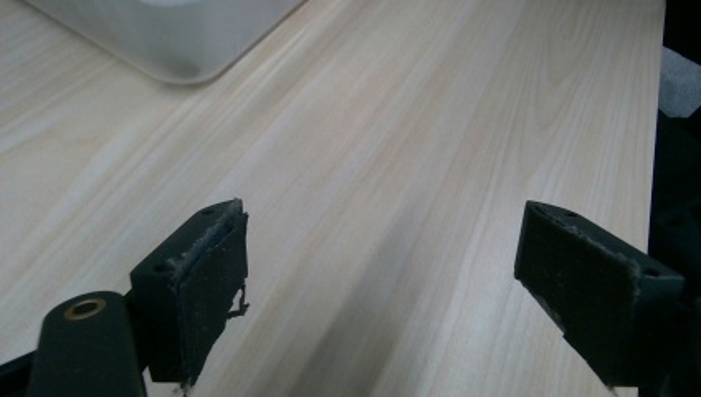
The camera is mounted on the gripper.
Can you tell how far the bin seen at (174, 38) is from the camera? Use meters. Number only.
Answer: 0.133
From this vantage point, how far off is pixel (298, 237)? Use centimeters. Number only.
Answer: 14.6
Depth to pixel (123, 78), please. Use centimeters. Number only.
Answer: 16.2
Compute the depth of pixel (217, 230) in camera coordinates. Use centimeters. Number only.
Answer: 7.8
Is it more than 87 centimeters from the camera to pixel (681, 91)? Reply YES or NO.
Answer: YES
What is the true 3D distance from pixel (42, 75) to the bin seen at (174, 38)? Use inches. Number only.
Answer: 2.8
